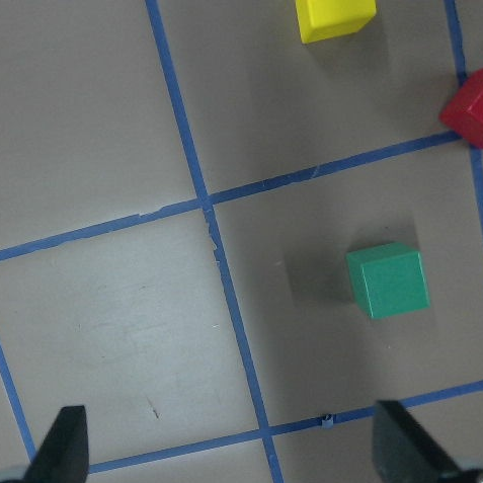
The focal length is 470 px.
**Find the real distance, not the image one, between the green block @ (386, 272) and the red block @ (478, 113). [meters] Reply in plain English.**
The estimated distance from the red block @ (478, 113) to the green block @ (386, 272) is 0.141 m.

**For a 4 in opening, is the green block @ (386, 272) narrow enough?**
Yes

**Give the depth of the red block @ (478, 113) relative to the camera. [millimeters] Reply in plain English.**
Relative to the camera, the red block @ (478, 113) sits at a depth of 361 mm.

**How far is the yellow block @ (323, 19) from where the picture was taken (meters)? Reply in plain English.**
From where the picture was taken, the yellow block @ (323, 19) is about 0.355 m away.

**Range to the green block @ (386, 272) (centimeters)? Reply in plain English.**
The camera is separated from the green block @ (386, 272) by 38.5 cm.

